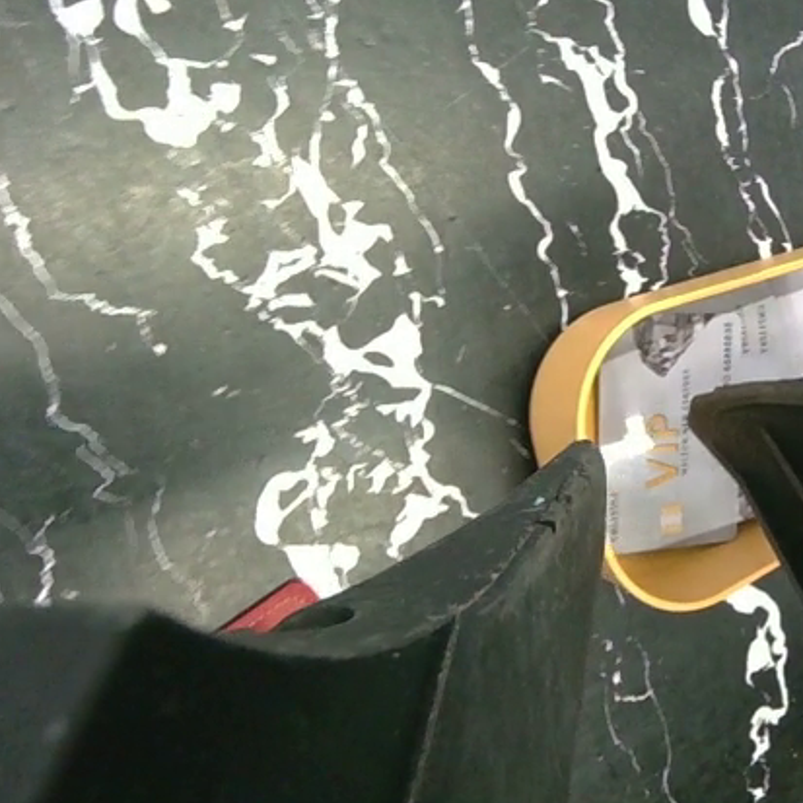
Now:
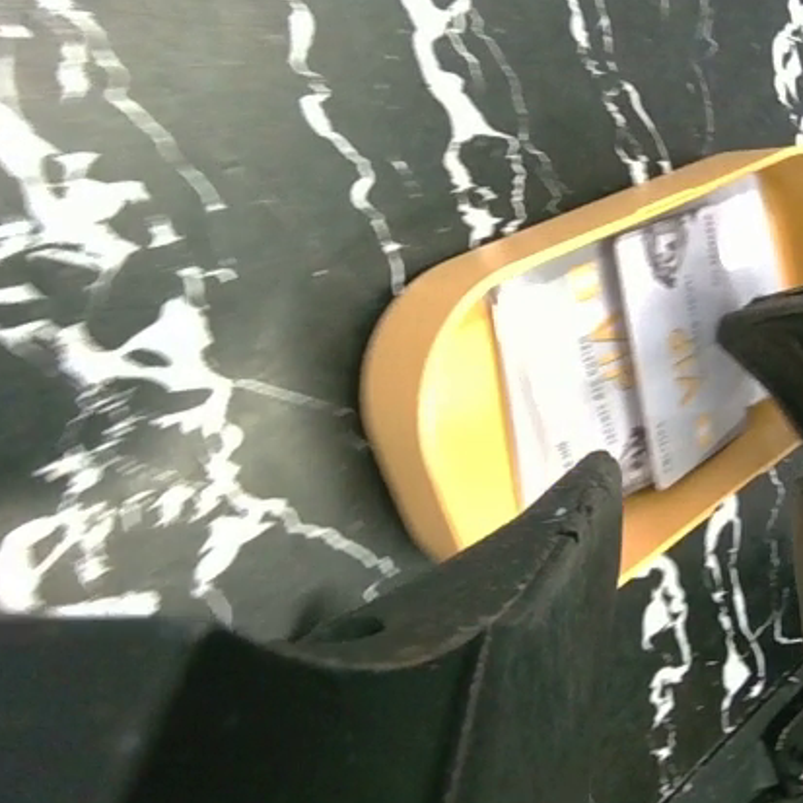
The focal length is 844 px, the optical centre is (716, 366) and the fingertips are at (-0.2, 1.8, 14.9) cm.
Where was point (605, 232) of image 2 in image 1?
[724, 288]
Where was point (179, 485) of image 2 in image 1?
[386, 462]
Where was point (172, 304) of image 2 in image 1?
[400, 319]
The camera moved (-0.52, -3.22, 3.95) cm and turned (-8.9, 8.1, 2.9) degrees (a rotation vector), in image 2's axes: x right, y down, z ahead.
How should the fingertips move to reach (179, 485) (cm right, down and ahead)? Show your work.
Match in image 1: (386, 462)
Lens distortion: small
Corrected for the turn = (386, 462) rotated by (8.9, -8.1, -2.9) degrees = (245, 353)
Parallax in y = 353 - 485 = -132 px
Pixels from centre = 353 - 366 = -13 px
Depth = (focal length * move down - pixels from centre * move ahead) / parallax = (844 * (-3.22) - (-13) * 3.95) / (-132) = (-2717.68 - (-51.35)) / (-132) = -2666.33 / (-132) = 20.2 cm
Right of the camera ~ -13.0 cm
Down from the camera ~ 2.9 cm
Offset = (right, down, depth) - fingertips = (-13.0, 2.9, 20.2) - (-0.2, 1.8, 14.9) = (-12.8, 1.1, 5.3) cm
Between the fingers? no
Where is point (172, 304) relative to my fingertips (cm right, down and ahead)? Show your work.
Match in image 1: (400, 319)
Lens distortion: small
Corrected for the turn = (400, 319) rotated by (8.9, -8.1, -2.9) degrees = (241, 198)
Parallax in y = 198 - 304 = -106 px
Pixels from centre = 198 - 366 = -168 px
Depth = (focal length * move down - pixels from centre * move ahead) / parallax = (844 * (-3.22) - (-168) * 3.95) / (-106) = (-2717.68 - (-663.6)) / (-106) = -2054.08 / (-106) = 19.4 cm
Right of the camera ~ -12.7 cm
Down from the camera ~ -1.4 cm
Offset = (right, down, depth) - fingertips = (-12.7, -1.4, 19.4) - (-0.2, 1.8, 14.9) = (-12.5, -3.2, 4.5) cm
Between the fingers? no
